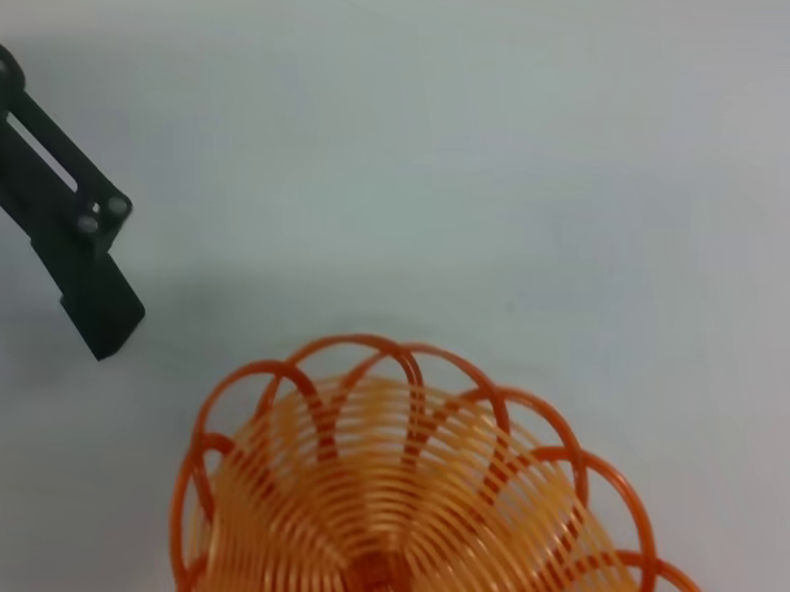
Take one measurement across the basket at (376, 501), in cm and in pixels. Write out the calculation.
Actual size ≈ 11.8 cm
Edges: (172, 505), (642, 505)
Size in pixels = 642 - 172 = 470 px
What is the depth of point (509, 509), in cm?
25.9
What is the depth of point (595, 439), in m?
0.301
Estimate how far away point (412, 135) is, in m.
0.378
